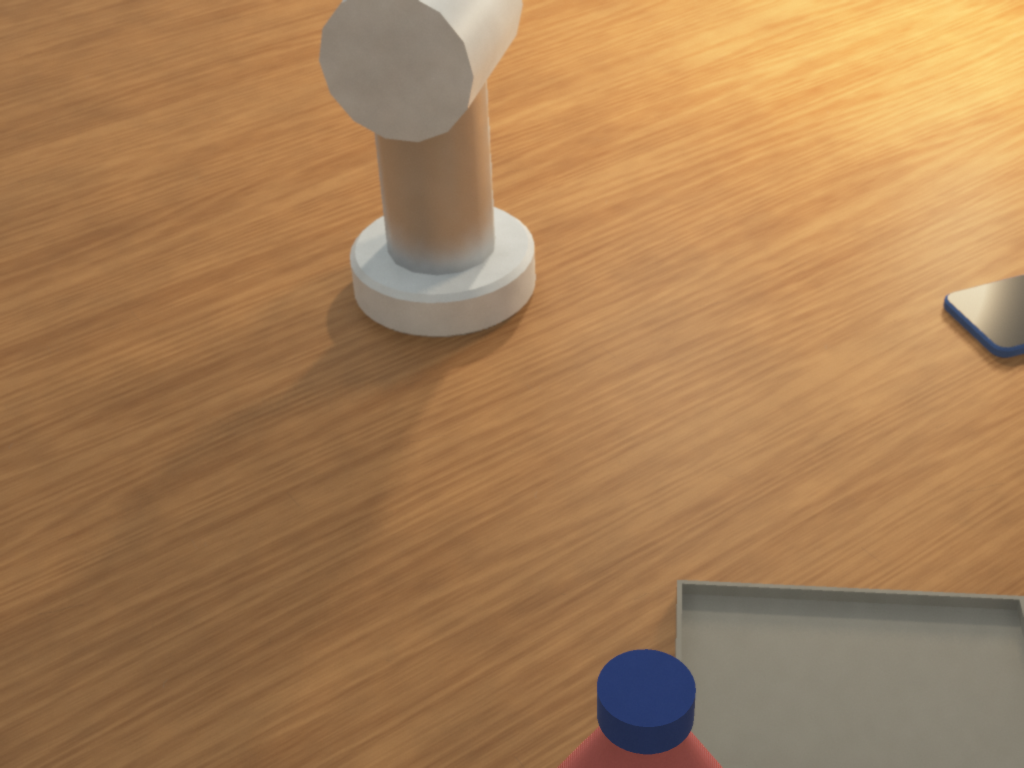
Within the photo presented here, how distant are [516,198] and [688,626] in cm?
45.1

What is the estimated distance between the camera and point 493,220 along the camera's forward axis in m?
0.958

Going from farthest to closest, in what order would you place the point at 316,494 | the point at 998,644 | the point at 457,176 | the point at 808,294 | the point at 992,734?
the point at 808,294, the point at 457,176, the point at 316,494, the point at 998,644, the point at 992,734

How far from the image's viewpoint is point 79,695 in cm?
71.6

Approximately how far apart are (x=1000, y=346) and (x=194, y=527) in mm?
514

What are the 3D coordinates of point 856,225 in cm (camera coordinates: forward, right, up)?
(103.5, 25.3, 11.6)

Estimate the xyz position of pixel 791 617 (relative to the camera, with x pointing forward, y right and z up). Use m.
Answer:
(0.735, 0.146, -0.122)

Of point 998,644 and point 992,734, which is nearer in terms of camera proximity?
point 992,734

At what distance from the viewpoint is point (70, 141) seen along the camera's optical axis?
3.889ft

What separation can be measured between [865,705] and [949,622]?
75mm

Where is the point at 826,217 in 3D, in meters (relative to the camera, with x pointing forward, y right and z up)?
(1.045, 0.233, 0.124)

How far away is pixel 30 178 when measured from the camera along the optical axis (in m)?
1.138

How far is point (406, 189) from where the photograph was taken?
906 mm

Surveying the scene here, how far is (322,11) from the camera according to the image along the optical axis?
1.376 meters

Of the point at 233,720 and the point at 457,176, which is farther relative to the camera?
the point at 457,176

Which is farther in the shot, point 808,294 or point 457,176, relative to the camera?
point 808,294

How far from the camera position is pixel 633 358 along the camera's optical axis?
919 millimetres

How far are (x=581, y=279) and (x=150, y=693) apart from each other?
0.430m

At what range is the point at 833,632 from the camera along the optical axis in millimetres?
726

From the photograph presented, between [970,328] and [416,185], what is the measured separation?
0.373 meters

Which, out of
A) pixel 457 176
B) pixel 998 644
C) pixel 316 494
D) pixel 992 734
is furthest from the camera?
pixel 457 176

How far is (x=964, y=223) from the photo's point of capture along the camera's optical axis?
103.1 centimetres

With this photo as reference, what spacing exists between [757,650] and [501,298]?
322 mm
